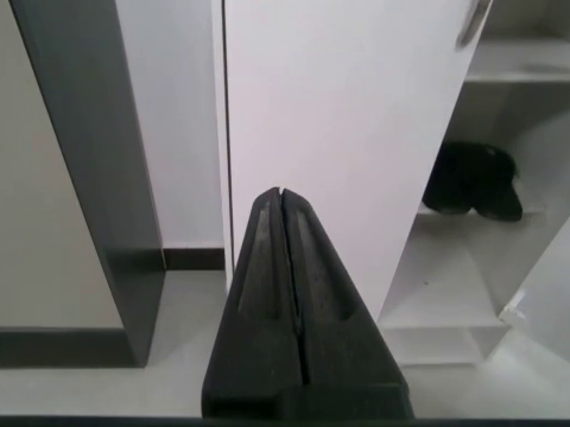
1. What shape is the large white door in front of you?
a tall rectangle
2. What distance separates point (x=138, y=249) from the camera, in cm?
71.1cm
3. Point (x=458, y=269) or the spot at pixel (x=474, y=179): which one is farther away from the camera?
Point (x=458, y=269)
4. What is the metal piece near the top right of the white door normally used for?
pulling the door open or closed
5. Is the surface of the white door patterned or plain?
plain, with no pattern
